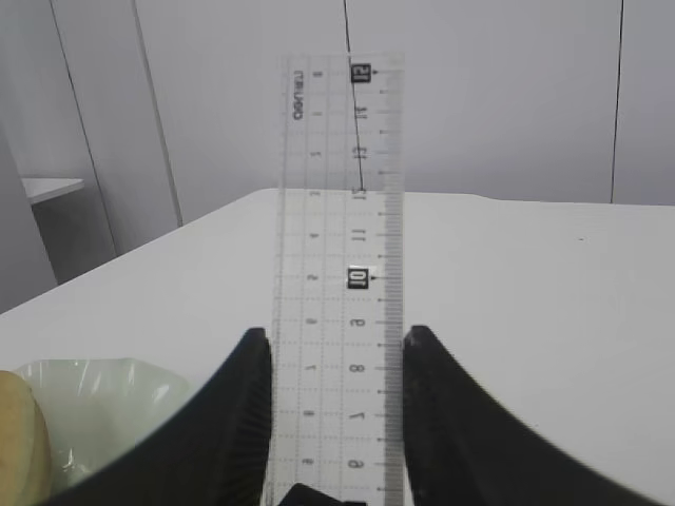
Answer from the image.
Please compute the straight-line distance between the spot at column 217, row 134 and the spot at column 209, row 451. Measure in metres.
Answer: about 1.058 metres
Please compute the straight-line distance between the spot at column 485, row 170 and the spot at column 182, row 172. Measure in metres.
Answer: about 0.665 metres
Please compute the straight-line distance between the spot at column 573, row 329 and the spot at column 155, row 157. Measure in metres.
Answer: about 1.049 metres
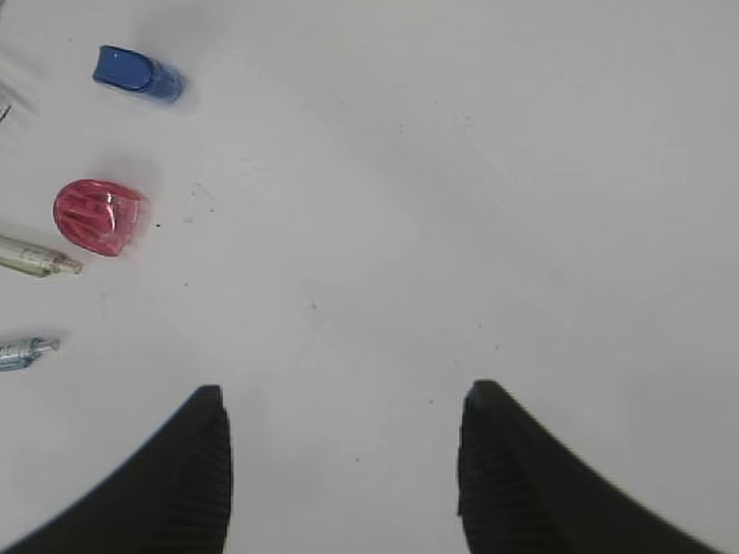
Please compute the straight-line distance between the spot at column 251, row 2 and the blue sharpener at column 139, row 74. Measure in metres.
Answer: about 0.073 metres
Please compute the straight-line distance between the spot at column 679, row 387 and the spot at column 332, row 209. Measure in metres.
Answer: about 0.198 metres
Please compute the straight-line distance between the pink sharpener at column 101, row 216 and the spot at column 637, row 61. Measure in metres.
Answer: about 0.283 metres
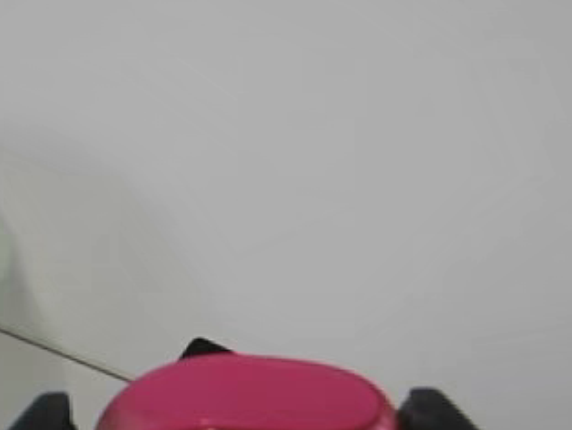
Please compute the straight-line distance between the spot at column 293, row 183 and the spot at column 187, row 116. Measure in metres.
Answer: about 0.070 metres
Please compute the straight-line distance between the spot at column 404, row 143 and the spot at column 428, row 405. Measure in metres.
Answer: about 0.295 metres
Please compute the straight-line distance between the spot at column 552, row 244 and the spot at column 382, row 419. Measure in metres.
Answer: about 0.264 metres
